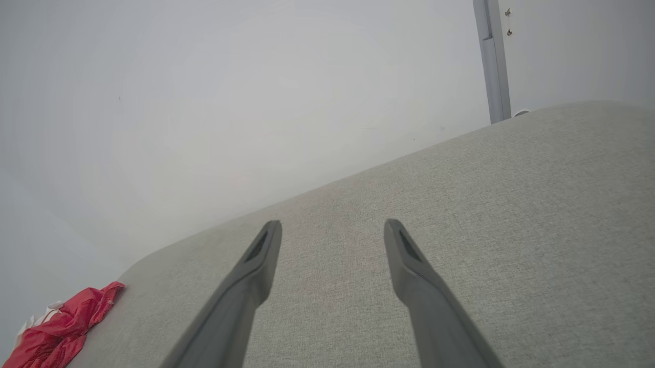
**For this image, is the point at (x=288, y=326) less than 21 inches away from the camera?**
yep

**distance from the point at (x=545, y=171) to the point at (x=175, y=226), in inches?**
34.0 inches

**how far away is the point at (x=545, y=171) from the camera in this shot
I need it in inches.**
10.8 inches

